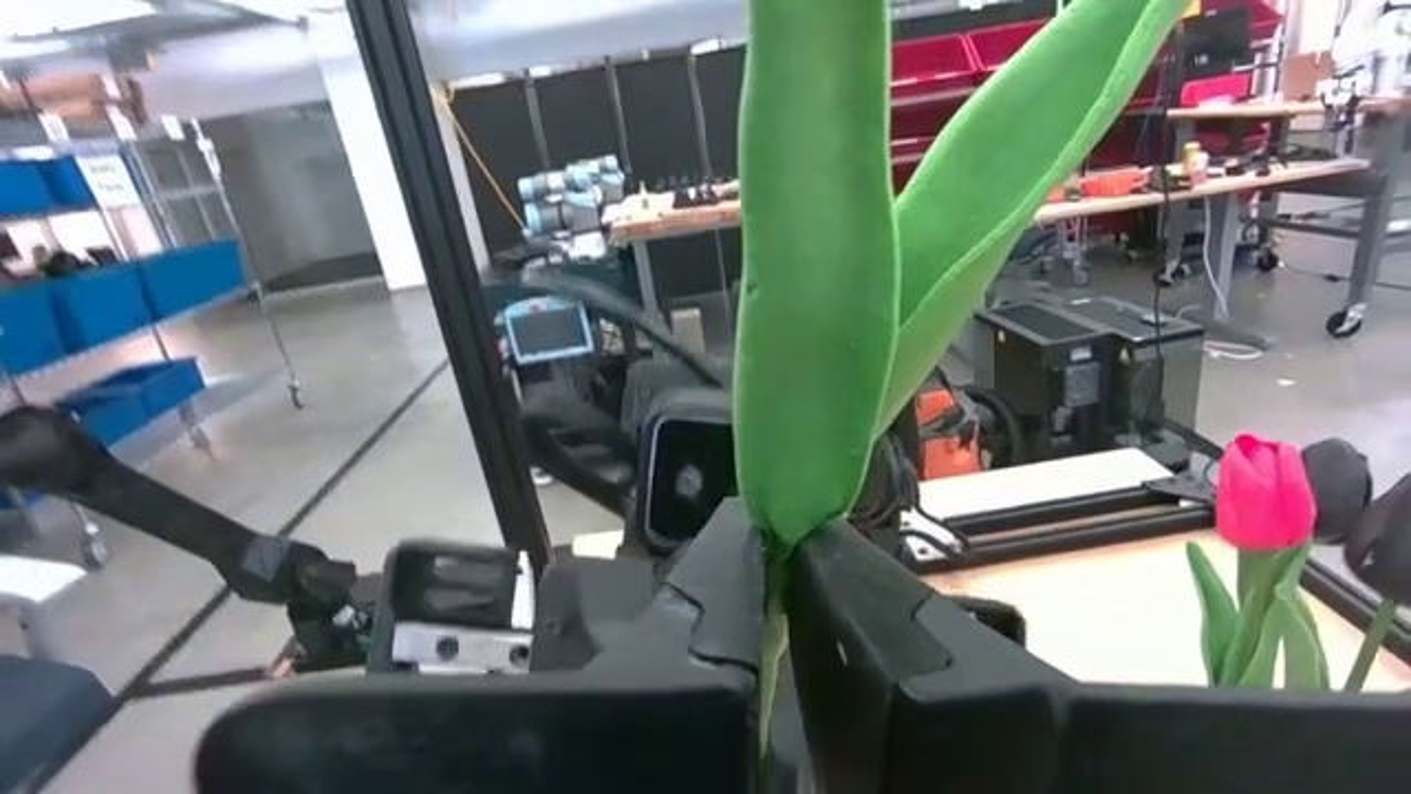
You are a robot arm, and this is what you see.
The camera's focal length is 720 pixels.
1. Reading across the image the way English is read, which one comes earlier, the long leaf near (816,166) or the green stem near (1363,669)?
The long leaf.
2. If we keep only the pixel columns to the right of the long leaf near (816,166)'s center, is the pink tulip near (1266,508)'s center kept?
Yes.
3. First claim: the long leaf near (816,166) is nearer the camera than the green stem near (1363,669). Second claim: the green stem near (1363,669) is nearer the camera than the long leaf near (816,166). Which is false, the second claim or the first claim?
The second claim.
